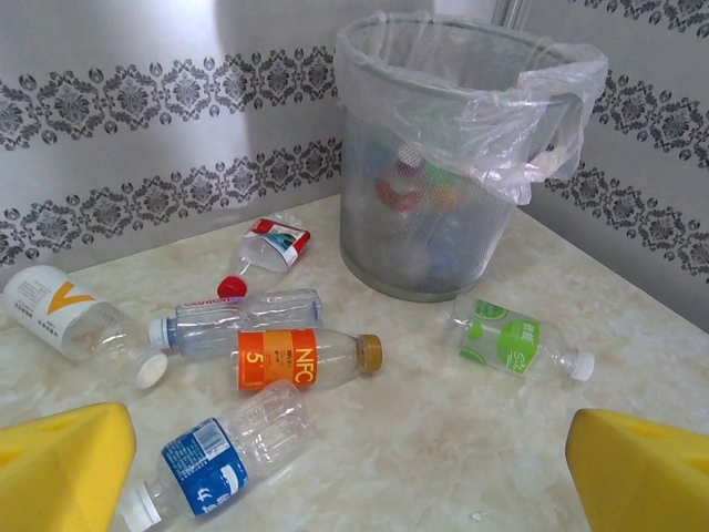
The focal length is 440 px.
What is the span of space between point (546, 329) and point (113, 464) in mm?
475

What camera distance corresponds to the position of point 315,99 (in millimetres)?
608

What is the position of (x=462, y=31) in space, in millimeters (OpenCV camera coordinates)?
(148, -304, 553)

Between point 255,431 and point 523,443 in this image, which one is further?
point 523,443

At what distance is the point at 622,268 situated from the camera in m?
0.689

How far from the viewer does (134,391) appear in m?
0.437

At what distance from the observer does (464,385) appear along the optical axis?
48.2 cm

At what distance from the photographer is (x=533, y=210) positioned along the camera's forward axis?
0.791m

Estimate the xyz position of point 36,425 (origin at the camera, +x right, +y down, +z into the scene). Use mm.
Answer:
(-58, 29, 80)

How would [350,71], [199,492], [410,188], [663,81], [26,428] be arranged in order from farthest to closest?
1. [663,81]
2. [410,188]
3. [350,71]
4. [199,492]
5. [26,428]

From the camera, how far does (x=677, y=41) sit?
54.1 centimetres

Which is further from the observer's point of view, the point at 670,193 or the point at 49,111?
the point at 670,193

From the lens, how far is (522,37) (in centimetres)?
52.9

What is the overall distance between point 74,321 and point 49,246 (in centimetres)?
15.4

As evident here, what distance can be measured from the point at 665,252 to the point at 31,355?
825 mm

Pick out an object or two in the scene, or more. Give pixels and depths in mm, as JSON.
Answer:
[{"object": "blue-label bottle", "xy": [216, 454], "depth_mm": 338}, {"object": "red cap", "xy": [232, 287], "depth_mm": 503}, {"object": "bin", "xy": [427, 222], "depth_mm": 484}]

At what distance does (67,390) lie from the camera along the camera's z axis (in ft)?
1.414

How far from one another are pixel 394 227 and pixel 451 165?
0.124 m
